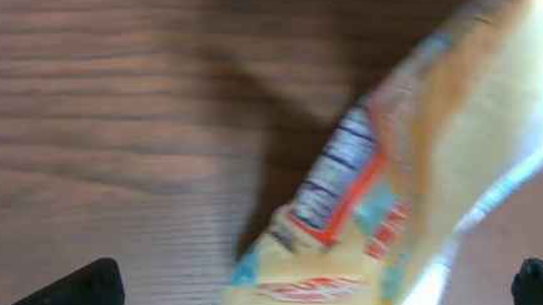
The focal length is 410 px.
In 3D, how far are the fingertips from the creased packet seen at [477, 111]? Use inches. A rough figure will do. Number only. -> 3
